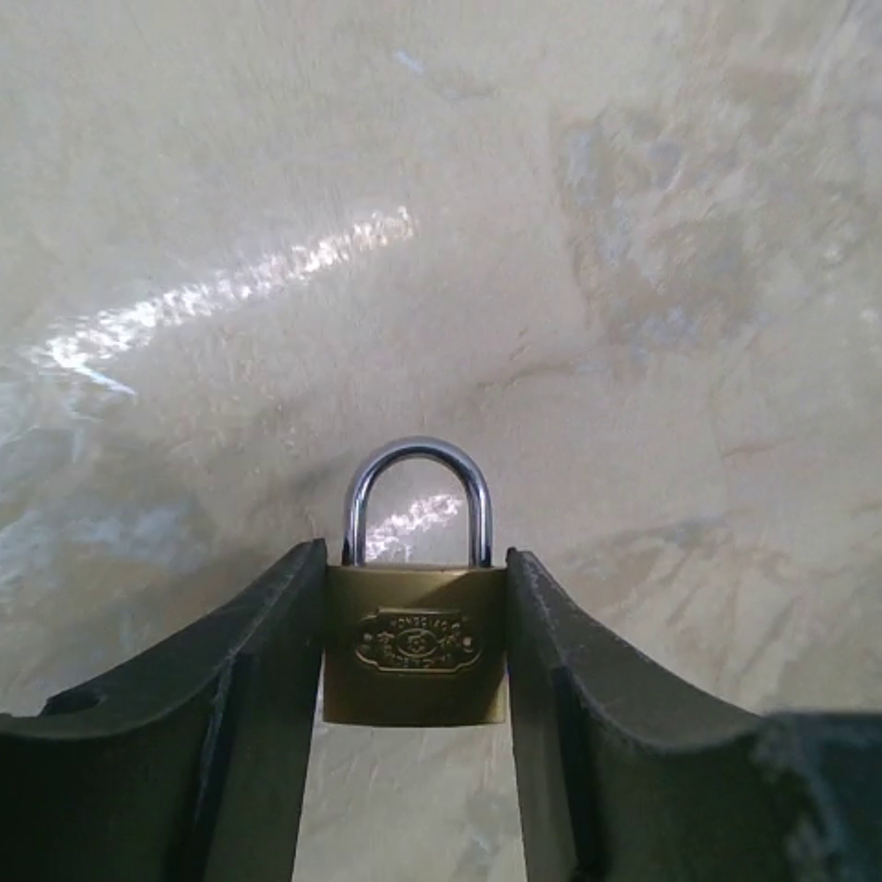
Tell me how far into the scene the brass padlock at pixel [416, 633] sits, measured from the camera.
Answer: 12.8 cm.
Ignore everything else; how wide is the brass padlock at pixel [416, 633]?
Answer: 3.1 cm.
